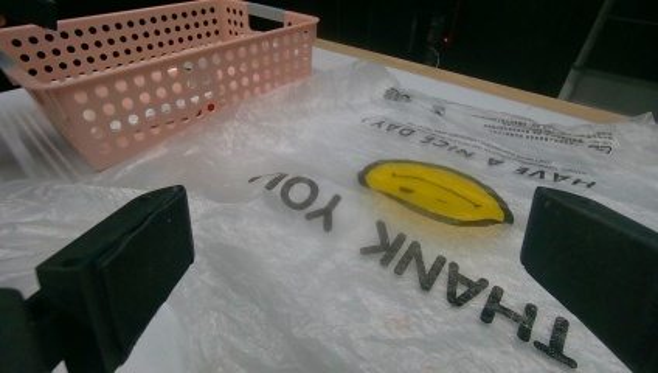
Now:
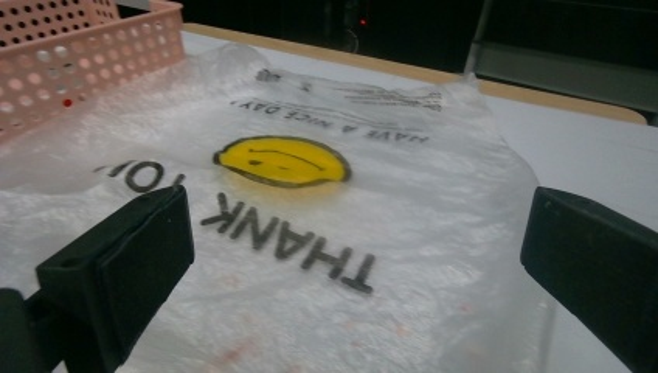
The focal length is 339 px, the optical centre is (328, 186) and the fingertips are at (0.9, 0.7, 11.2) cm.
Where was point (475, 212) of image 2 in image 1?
out of view
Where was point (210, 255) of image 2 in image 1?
[377, 290]
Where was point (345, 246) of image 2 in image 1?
[527, 302]
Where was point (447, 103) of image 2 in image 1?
[619, 145]
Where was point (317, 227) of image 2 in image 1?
[489, 274]
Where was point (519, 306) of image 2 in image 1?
out of view
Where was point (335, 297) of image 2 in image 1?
[533, 365]
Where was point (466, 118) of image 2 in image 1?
[642, 165]
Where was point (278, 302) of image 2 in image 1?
[464, 359]
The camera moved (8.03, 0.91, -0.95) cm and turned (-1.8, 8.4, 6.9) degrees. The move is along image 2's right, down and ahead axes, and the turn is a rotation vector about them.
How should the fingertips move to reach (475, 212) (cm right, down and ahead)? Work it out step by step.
Match in image 1: out of view, so can't triangulate
Depth by eye ~ 23.9 cm
Right of the camera = (x - centre x) * depth / focal length = (475 - 328) * 23.9 / 339 = 10.4 cm
Down from the camera = (y - centre y) * depth / focal length = (212 - 186) * 23.9 / 339 = 1.8 cm
Offset = (right, down, depth) - fingertips = (10.4, 1.8, 23.9) - (0.9, 0.7, 11.2) = (9.5, 1.1, 12.7) cm
Between the fingers? no
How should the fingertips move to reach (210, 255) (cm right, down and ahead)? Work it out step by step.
Match in image 1: (377, 290)
Lens distortion: small
Without the rotation = (377, 290) rotated by (1.8, -8.4, -6.9) degrees = (338, 274)
Parallax in x = 338 - 210 = 128 px
Pixels from centre = 338 - 328 = 10 px
Depth = (focal length * move right - pixels from centre * move ahead) / parallax = (339 * 8.03 - 10 * (-0.95)) / 128 = (2722.17 - (-9.5)) / 128 = 2731.67 / 128 = 21.3 cm
Right of the camera = (x - centre x) * depth / focal length = (210 - 328) * 21.3 / 339 = -7.4 cm
Down from the camera = (y - centre y) * depth / focal length = (255 - 186) * 21.3 / 339 = 4.3 cm
Offset = (right, down, depth) - fingertips = (-7.4, 4.3, 21.3) - (0.9, 0.7, 11.2) = (-8.3, 3.6, 10.1) cm
Between the fingers? no
